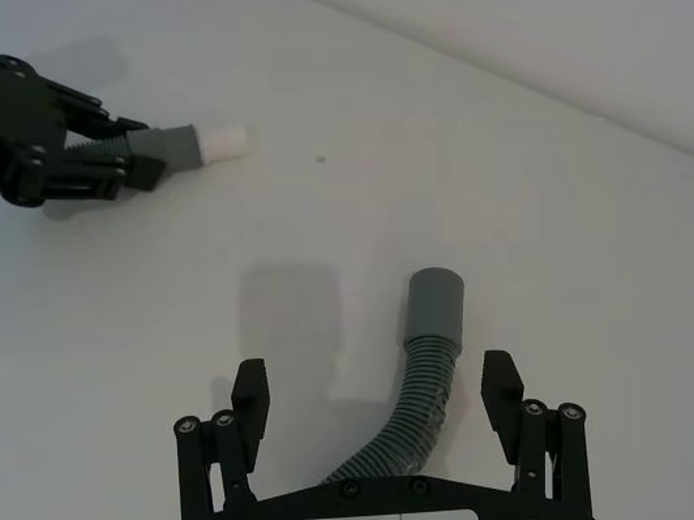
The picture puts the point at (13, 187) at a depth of 0.235 metres.
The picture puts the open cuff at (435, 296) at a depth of 0.242 metres.
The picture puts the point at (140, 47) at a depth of 0.361 metres.
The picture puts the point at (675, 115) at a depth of 0.363 metres.
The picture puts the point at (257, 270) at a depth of 0.262 metres.
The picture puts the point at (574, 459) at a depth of 0.131 metres.
